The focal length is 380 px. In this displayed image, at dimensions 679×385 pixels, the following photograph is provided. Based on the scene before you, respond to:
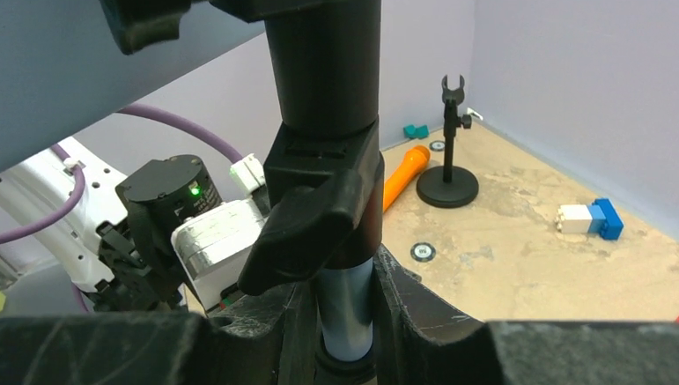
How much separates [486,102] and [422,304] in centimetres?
90.1

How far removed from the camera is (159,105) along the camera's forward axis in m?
0.667

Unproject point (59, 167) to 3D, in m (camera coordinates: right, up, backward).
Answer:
(-0.237, 0.021, -0.325)

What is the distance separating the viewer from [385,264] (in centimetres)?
12.3

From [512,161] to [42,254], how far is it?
3.030 feet

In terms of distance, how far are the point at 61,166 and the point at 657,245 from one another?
75.4 centimetres

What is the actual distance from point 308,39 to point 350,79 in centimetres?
1.4

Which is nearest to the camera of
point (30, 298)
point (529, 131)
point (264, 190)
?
point (264, 190)

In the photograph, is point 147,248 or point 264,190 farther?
point 147,248

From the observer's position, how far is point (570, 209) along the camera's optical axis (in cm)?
59.2

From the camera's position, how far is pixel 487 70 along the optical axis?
0.859 metres

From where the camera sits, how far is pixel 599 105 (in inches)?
24.94

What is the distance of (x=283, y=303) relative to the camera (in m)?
0.093

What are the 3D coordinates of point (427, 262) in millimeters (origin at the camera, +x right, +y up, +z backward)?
(139, -110, -596)

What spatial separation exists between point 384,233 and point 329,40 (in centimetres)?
59.1

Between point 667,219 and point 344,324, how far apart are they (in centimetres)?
67.7

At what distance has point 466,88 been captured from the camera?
0.947 m

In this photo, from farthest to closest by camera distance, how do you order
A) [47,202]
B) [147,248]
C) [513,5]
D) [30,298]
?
[513,5] > [30,298] > [47,202] > [147,248]

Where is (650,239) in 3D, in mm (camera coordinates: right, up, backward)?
(473, -71, -563)

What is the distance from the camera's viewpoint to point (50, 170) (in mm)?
321

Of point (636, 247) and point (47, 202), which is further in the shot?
point (636, 247)

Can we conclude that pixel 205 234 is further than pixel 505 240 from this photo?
No

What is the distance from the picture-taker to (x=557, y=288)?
20.59 inches
